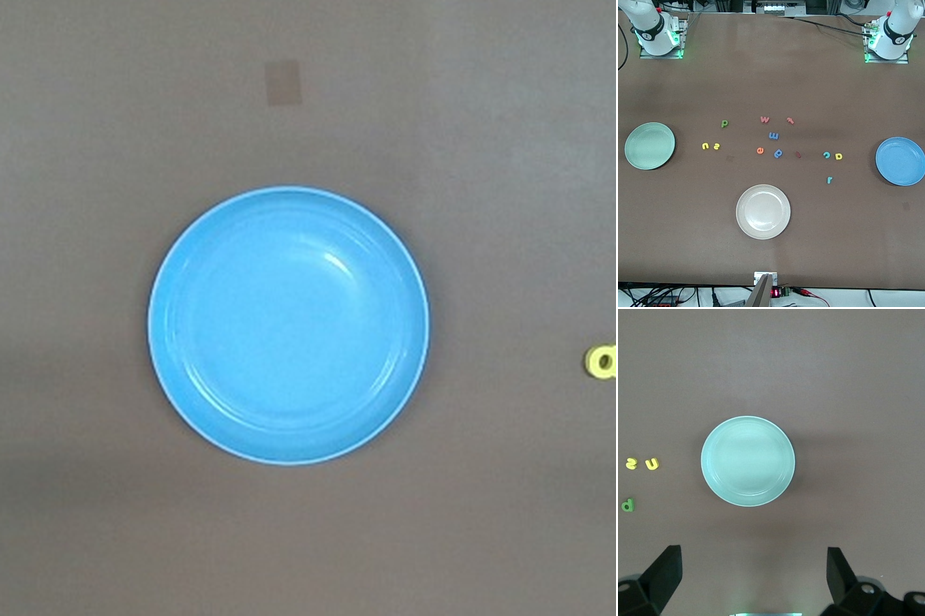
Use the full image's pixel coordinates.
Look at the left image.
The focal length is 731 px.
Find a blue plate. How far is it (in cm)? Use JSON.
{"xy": [288, 324], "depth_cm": 53.5}
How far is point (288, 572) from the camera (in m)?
0.576
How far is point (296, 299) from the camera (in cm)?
53.2
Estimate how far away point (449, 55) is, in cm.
50.6
